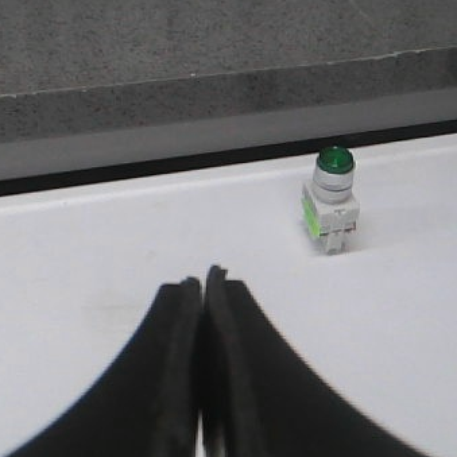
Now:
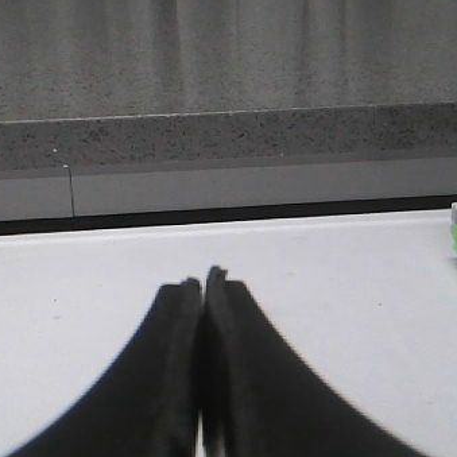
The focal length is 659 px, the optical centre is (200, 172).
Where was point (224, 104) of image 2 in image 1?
[76, 73]
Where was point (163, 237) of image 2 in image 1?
[23, 211]
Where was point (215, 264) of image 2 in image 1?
[77, 246]
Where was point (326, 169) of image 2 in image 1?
[187, 130]
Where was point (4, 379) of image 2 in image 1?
out of view
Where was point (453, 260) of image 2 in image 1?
[303, 226]
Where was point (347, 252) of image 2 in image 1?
[207, 220]
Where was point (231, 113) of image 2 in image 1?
[84, 89]
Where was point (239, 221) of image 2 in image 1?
[102, 184]
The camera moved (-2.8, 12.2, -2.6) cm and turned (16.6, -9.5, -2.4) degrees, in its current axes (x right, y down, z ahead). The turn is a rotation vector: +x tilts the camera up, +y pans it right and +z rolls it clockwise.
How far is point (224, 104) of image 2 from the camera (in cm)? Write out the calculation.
Same point in image 1: (76, 73)
Lens distortion: small
Without the rotation = (76, 73) rotated by (-16.6, 9.5, 2.4) degrees = (188, 263)
Shift in y = 263 - 104 = 159 px
Pixels from centre = 263 - 172 = 91 px
Depth = (focal length · move down - pixels from centre · move ahead) / shift = (659 · 12.2 - 91 · (-2.6)) / 159 = (8039.8 - (-236.6)) / 159 = 8276.4 / 159 = 52.1 cm
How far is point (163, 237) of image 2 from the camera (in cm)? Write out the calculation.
Same point in image 1: (23, 211)
Lens distortion: small
Without the rotation = (23, 211) rotated by (-16.6, 9.5, 2.4) degrees = (124, 402)
Shift in y = 402 - 237 = 165 px
Pixels from centre = 402 - 172 = 230 px
Depth = (focal length · move down - pixels from centre · move ahead) / shift = (659 · 12.2 - 230 · (-2.6)) / 165 = (8039.8 - (-598)) / 165 = 8637.8 / 165 = 52.4 cm
